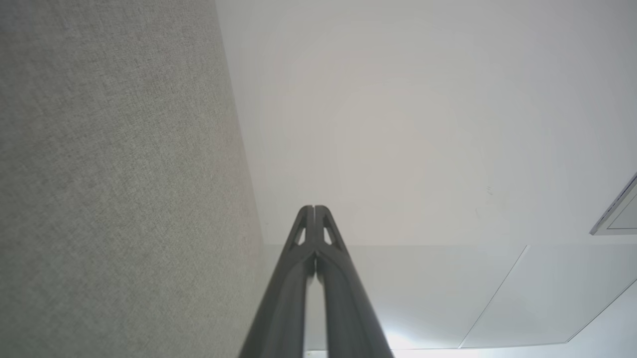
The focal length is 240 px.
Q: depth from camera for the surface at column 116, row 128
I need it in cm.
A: 15.1 centimeters
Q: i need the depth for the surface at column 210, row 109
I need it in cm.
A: 27.2 centimeters
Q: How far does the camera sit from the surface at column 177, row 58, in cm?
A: 21.3 centimeters
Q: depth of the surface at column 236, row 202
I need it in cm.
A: 34.3 centimeters
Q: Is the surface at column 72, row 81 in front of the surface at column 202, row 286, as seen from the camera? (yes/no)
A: yes
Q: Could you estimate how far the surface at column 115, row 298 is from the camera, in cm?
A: 14.9 centimeters
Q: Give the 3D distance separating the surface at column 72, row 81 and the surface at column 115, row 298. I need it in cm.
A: 13.1 centimeters
